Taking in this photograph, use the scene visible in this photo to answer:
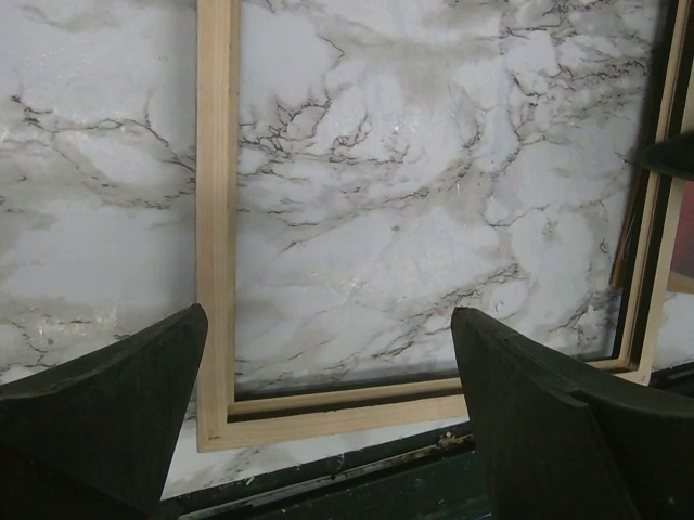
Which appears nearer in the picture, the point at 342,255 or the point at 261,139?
the point at 261,139

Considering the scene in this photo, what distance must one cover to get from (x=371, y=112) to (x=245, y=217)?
95 mm

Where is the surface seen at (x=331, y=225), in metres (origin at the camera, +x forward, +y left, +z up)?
(0.251, 0.011, 0.023)

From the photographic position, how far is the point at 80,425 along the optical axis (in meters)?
0.077

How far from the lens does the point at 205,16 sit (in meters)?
0.196

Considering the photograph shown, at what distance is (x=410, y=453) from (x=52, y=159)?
0.942ft

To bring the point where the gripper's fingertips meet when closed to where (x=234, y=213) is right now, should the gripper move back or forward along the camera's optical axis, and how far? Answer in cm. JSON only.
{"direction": "forward", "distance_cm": 7.7}

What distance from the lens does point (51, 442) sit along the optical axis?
0.069 m

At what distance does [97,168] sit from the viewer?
20.4 cm

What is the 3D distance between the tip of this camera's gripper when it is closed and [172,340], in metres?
0.053

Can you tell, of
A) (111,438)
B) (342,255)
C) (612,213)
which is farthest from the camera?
(612,213)

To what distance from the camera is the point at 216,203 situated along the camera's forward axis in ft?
0.682

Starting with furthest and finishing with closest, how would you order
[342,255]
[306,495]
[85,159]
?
1. [306,495]
2. [342,255]
3. [85,159]

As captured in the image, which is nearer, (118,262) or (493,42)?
(118,262)

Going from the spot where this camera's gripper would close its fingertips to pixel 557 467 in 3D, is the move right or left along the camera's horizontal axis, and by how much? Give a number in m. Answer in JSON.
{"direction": "right", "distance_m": 0.045}

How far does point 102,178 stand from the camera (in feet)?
0.674

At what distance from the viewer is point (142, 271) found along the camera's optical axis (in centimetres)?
22.0

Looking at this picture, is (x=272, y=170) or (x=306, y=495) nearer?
(x=272, y=170)

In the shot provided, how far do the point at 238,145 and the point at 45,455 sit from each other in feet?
0.602

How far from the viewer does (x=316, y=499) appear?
0.287 m

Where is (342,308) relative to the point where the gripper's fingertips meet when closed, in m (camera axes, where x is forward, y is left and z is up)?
(0.115, -0.002, -0.008)

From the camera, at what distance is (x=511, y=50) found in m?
0.273

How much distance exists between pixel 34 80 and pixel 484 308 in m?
0.288

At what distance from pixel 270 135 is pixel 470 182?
0.133 m

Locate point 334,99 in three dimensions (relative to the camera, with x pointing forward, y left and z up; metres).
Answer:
(0.238, 0.009, 0.093)

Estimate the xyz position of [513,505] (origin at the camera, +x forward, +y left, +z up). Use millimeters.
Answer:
(99, -39, -57)

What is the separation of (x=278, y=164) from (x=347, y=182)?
4.2cm
